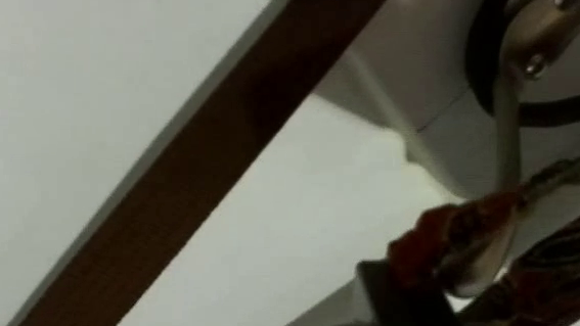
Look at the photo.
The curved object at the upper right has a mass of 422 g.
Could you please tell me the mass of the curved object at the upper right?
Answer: 422 g
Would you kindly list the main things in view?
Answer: Pale surfaces, a diagonal band, a curved black-edged object, shiny metallic parts, reddish gripper-like parts
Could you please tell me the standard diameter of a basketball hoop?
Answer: 18 inches (about 46 cm)
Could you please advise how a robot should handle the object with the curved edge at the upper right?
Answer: Approach it slowly and grip it gently, taking care not to knock the parts next to it.
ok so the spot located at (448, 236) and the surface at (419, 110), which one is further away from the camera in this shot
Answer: the surface at (419, 110)
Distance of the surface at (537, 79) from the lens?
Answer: 0.22 m
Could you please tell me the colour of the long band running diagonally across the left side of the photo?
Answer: Dark brown
